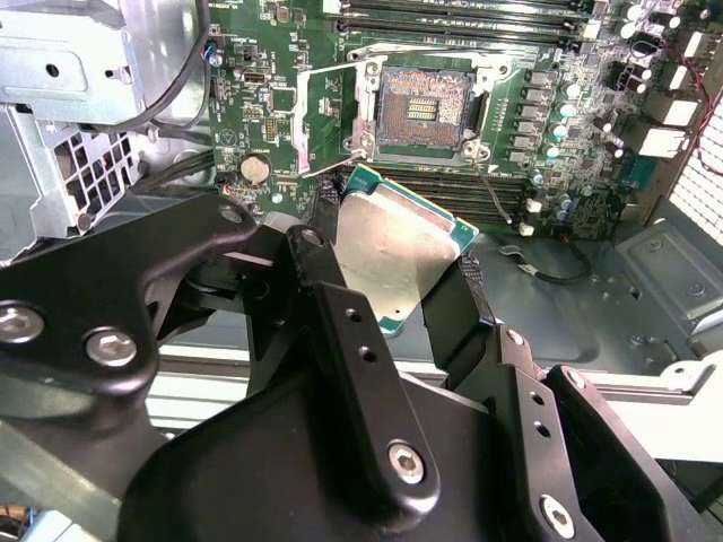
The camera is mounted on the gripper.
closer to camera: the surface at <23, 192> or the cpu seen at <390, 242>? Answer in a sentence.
Pretty sure it's the cpu seen at <390, 242>.
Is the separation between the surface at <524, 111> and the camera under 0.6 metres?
Yep.
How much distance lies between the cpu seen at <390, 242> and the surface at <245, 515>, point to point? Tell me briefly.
Best guess: 0.10 metres.
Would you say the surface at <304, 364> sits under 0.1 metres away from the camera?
Yep.
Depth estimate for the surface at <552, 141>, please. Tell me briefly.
About 0.31 metres.
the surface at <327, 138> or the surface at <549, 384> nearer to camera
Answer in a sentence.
I'd say the surface at <549, 384>.
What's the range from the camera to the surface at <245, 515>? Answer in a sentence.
It's 0.06 metres away.
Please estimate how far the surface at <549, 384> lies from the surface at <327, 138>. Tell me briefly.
Looks like 0.24 metres.
